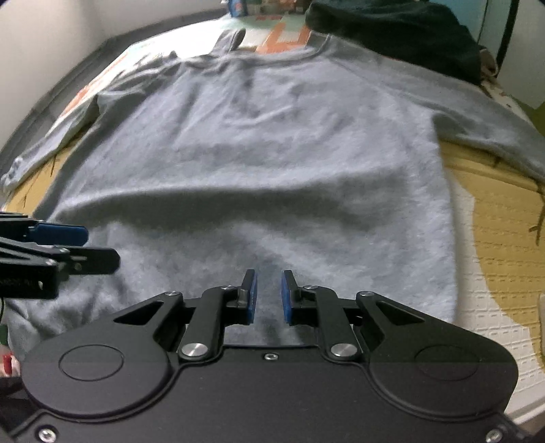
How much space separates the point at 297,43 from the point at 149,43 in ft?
1.85

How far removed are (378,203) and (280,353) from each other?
0.619ft

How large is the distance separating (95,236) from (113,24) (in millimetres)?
1916

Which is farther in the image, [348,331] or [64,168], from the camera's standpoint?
[64,168]

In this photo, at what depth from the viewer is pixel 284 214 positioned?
21.6cm

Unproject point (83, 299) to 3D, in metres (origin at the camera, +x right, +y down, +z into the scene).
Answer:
(-0.185, 0.086, 0.195)

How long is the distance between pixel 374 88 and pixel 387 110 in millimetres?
56

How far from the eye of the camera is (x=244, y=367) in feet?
0.16

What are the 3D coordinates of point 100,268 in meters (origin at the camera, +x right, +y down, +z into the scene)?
(-0.112, 0.037, 0.140)

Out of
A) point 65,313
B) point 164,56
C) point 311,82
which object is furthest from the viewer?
point 164,56

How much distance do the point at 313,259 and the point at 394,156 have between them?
0.14 meters

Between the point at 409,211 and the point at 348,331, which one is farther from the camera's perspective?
the point at 409,211

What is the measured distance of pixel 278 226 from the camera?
21.1 cm

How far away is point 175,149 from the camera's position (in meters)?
0.28

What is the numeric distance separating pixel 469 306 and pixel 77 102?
89.5cm

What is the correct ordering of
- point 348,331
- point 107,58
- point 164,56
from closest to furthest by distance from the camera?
point 348,331 < point 164,56 < point 107,58

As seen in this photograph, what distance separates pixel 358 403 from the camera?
37mm

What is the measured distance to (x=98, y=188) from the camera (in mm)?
260

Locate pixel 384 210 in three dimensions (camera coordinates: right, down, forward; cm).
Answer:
(10.2, -0.3, 20.9)

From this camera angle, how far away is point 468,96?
0.30 meters

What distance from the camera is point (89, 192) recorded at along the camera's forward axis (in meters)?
0.26

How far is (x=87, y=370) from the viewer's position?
3.9 centimetres

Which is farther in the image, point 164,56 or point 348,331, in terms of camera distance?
point 164,56
